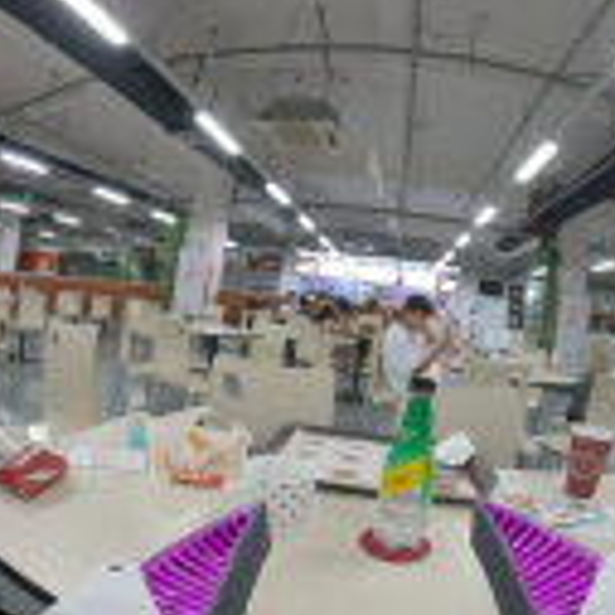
distance from camera to point (433,598)? Give it in cm. Reply in plain English.
Its depth is about 33.6 centimetres.
Compute the depth of point (331,210) in camera coordinates. Give it in cm. Reply in plain English.
It's about 813.9 centimetres away.
the depth at point (544,21)? Give it in cm. Reply in plain English.
That's 241.9 centimetres.
